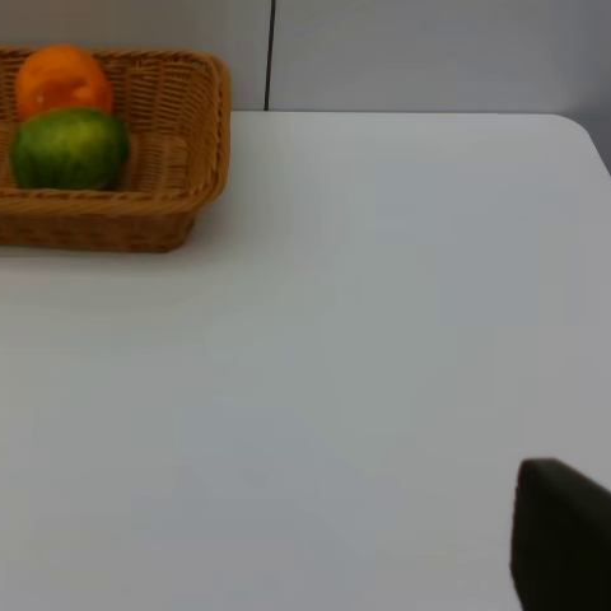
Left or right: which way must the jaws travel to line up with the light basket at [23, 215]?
Left

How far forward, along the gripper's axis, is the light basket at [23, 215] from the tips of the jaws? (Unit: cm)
37.3 cm

